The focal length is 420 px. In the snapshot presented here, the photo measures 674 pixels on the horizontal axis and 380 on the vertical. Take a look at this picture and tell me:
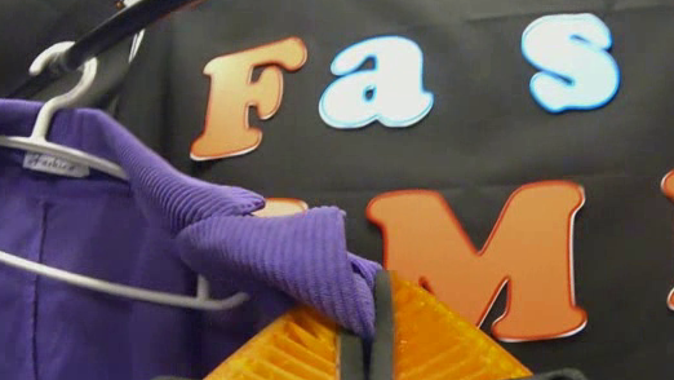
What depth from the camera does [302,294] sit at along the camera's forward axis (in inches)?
4.69

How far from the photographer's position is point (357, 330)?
0.364ft

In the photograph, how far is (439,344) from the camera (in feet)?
0.341

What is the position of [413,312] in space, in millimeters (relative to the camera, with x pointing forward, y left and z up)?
(122, -23, -44)

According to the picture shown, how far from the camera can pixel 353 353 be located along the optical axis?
0.337 feet

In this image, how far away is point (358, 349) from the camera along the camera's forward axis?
105mm

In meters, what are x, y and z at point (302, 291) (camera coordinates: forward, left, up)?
(0.119, 0.010, -0.035)

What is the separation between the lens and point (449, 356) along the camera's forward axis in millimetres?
98

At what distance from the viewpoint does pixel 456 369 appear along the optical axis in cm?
9.3

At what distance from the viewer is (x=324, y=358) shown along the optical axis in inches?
4.03

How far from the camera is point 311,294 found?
0.388 ft

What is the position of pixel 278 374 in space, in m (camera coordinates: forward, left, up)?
(0.096, 0.015, -0.055)
